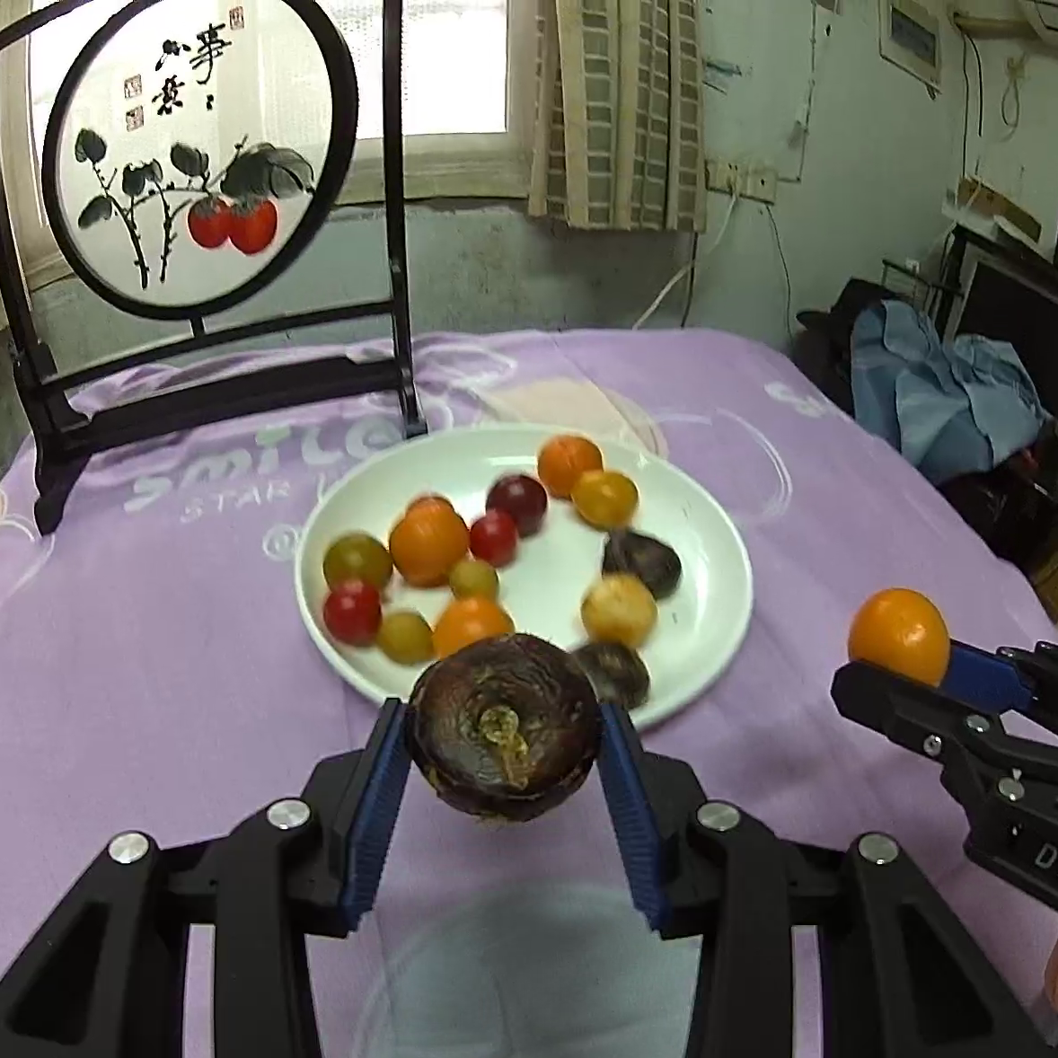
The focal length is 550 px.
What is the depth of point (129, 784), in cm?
21.4
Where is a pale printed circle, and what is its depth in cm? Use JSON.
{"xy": [524, 1031], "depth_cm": 15.3}
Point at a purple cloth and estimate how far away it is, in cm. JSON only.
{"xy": [109, 674], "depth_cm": 25.8}
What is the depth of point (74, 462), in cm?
40.1
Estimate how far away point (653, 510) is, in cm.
36.0
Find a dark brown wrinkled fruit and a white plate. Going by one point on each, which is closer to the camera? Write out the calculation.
Dark brown wrinkled fruit: pixel (503, 719), depth ~ 10.8 cm
White plate: pixel (703, 621), depth ~ 28.8 cm
Compare the depths: 10.8 < 28.8
Answer: dark brown wrinkled fruit
